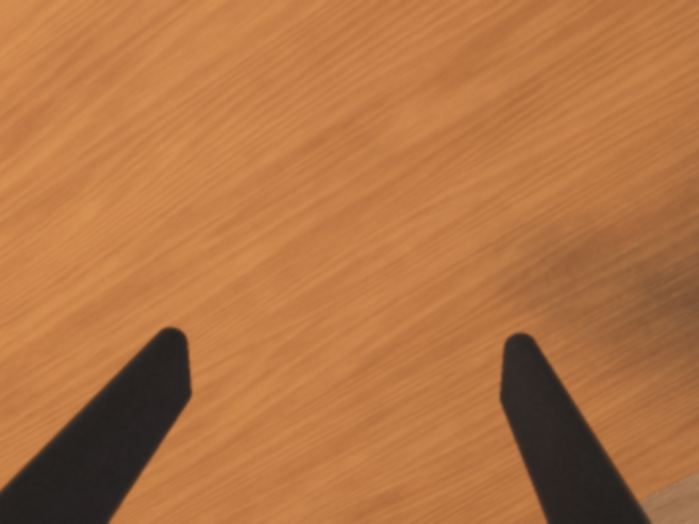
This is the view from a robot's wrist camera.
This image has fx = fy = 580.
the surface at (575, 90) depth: 12.7 inches
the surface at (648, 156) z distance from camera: 13.0 inches
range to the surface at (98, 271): 14.4 inches
